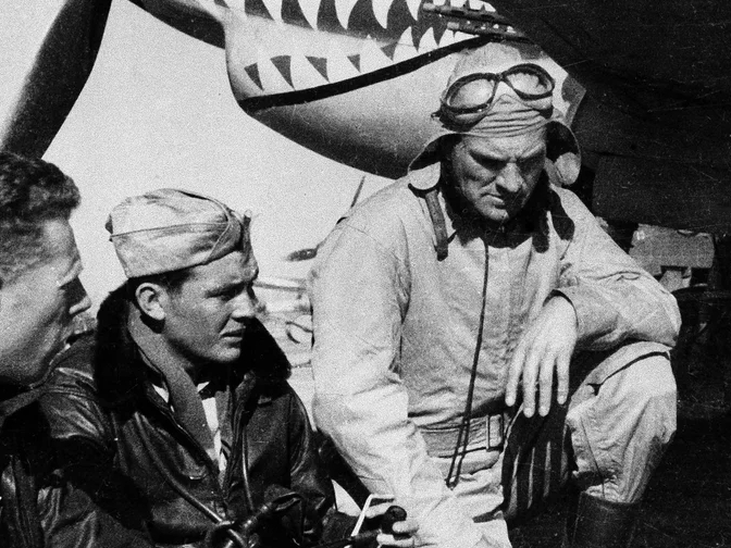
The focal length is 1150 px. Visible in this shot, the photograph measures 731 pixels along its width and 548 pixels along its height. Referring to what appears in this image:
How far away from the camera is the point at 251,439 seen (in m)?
2.64

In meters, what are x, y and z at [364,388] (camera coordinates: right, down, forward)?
(0.00, 0.25, 2.58)

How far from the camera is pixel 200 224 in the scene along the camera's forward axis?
265 cm

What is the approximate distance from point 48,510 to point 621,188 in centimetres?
344

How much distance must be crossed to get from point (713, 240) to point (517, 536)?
297cm

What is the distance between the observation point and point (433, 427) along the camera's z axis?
296 cm

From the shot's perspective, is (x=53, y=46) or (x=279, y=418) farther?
(x=53, y=46)

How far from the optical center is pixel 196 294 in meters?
2.65

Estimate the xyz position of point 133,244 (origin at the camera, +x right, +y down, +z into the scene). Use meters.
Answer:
(-0.52, -0.07, 2.67)

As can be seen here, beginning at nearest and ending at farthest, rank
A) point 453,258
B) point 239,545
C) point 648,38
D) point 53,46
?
point 239,545
point 453,258
point 648,38
point 53,46

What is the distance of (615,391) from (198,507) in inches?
39.7

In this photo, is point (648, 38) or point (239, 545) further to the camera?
point (648, 38)

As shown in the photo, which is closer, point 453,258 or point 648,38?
point 453,258

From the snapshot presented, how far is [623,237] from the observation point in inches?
214

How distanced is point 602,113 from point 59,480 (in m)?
3.36

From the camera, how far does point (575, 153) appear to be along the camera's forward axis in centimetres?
303

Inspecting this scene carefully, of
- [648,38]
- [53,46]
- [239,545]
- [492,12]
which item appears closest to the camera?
[239,545]

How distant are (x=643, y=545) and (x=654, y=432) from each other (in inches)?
47.4

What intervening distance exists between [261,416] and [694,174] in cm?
280

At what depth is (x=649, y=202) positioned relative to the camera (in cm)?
494

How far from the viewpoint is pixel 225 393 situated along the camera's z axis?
8.81 ft

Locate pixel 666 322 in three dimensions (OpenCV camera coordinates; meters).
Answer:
(0.75, 0.12, 2.84)

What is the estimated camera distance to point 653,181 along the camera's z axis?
4932mm
